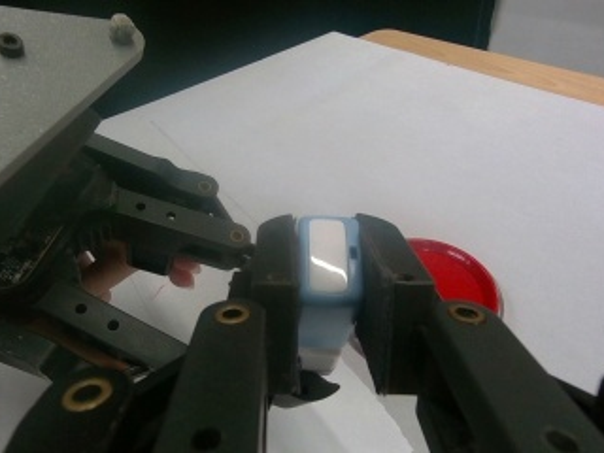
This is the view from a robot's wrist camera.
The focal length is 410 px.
The spot at pixel 174,67 is at a depth of 66.2 centimetres.
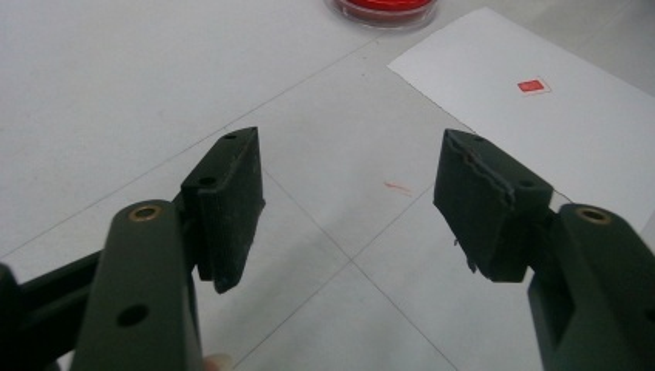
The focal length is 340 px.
The spot at pixel 417,47 is at a depth of 21.0 centimetres.
